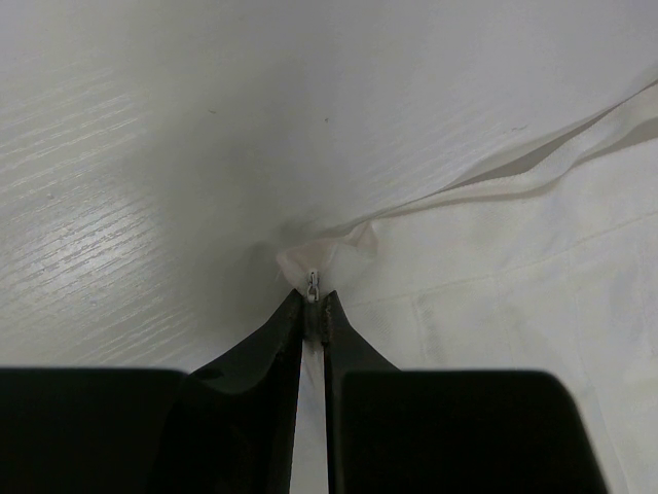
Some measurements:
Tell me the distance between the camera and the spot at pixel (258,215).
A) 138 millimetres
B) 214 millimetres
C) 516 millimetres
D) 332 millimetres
A
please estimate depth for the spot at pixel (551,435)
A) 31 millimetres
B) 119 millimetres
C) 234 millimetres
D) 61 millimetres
A
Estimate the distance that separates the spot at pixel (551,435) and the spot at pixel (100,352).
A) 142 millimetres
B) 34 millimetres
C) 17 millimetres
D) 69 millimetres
A
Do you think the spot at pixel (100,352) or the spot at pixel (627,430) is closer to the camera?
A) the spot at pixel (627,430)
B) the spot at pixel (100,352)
B
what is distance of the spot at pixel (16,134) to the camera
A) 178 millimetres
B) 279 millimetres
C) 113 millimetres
C
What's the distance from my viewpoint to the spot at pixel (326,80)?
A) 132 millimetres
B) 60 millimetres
A
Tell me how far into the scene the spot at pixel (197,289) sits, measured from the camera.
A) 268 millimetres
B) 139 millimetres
B
